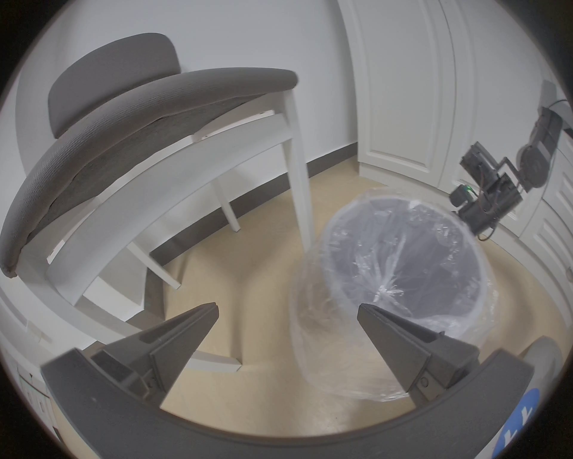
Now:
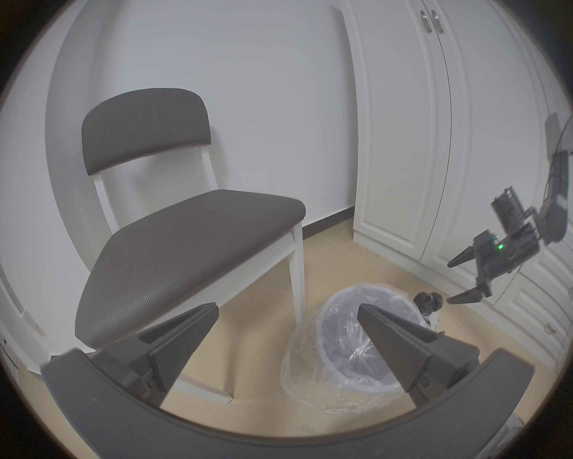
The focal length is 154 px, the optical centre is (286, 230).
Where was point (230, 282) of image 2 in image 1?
[187, 156]
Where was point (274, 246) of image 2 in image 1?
[258, 121]
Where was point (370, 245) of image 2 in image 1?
[380, 177]
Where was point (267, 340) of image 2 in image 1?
[275, 287]
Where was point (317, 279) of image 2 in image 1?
[325, 215]
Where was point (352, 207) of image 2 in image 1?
[355, 143]
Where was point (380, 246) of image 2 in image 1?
[391, 177]
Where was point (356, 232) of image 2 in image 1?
[362, 164]
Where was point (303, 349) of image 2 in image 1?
[321, 275]
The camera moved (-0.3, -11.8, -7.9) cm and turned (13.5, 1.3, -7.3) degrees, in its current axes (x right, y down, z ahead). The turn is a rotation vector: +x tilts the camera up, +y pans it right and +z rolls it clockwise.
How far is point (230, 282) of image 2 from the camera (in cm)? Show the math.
In image 1: (187, 156)
Lens distortion: too large to triangulate
Estimated depth: about 20.2 cm
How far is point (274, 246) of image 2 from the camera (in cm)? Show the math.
In image 1: (258, 121)
Lens distortion: too large to triangulate
Estimated depth: about 26.0 cm
